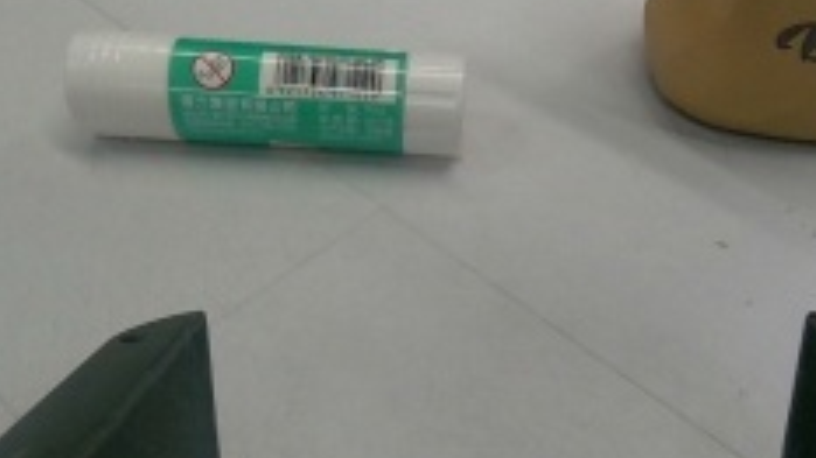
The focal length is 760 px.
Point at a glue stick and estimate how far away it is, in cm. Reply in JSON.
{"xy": [260, 92], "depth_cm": 18.2}
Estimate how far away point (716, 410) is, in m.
0.156
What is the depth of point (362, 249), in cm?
17.9
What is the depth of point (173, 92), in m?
0.182
